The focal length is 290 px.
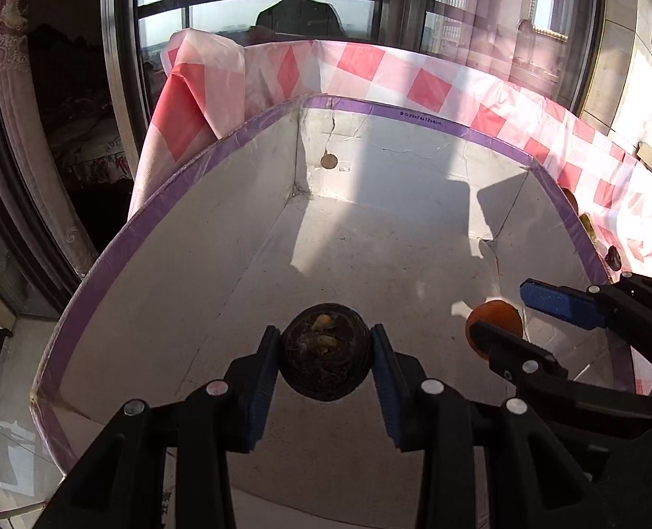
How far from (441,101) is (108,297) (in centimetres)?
46.1

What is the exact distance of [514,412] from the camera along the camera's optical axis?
6.1cm

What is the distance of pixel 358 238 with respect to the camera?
0.28 m

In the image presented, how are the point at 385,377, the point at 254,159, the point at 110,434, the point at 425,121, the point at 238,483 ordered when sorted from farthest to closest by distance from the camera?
the point at 425,121
the point at 254,159
the point at 238,483
the point at 385,377
the point at 110,434

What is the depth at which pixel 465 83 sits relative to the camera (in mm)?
335

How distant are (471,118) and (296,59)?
0.28m

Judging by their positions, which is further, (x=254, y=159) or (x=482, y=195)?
(x=482, y=195)

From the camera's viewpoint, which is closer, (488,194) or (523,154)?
(523,154)

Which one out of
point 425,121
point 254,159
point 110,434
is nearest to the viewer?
point 110,434

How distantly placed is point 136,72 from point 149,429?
0.60m

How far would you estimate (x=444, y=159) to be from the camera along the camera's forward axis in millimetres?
256

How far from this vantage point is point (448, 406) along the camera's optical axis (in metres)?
0.07

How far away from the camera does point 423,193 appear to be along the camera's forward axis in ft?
0.94

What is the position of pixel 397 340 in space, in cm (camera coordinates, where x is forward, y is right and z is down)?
(21.3, 5.6, 5.9)

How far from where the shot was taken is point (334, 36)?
1.399 feet

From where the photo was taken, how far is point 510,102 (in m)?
0.34

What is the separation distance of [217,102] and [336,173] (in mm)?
163

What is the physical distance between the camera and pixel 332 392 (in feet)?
0.34

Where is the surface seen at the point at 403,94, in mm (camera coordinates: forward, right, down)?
(366, 116, -255)

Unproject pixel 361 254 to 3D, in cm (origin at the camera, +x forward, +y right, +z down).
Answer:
(26.8, 3.3, -1.0)

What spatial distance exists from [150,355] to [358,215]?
0.786 ft

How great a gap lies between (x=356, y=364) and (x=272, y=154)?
0.650 ft

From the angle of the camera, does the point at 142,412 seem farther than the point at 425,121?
No
